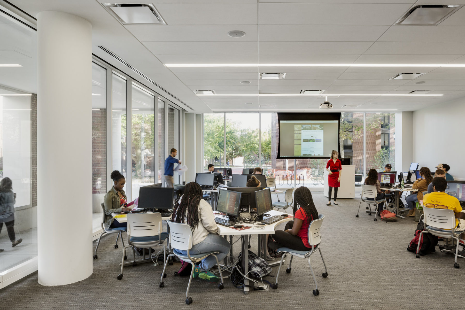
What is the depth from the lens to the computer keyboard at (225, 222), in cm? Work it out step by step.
Edge pixels: (214, 219), (234, 224)
Actual span across the view ~ 27.7 cm
Apparent span = sqrt((234 - 214)**2 + (224 - 219)**2) = 21 px
Focal length ~ 290 px
Distance from the camera = focal length * actual span / apparent span = 290 * 27.7 / 21 = 382.5 cm
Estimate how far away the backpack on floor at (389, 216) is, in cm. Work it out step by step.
Edge pixels: (380, 217), (396, 217)
Actual span across the view ~ 39.6 cm
Apparent span = 396 - 380 = 16 px
Distance from the camera = focal length * actual span / apparent span = 290 * 39.6 / 16 = 717.8 cm
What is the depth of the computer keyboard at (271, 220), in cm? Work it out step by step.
Edge pixels: (261, 221), (285, 217)
Actual span across the view ~ 34.1 cm
Apparent span = sqrt((285 - 261)**2 + (221 - 217)**2) = 24 px
Distance from the camera = focal length * actual span / apparent span = 290 * 34.1 / 24 = 412.0 cm
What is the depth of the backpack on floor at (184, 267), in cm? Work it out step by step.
Edge pixels: (175, 272), (190, 272)
Actual span across the view ~ 21.0 cm
Apparent span = 190 - 175 = 15 px
Distance from the camera = focal length * actual span / apparent span = 290 * 21.0 / 15 = 406.0 cm
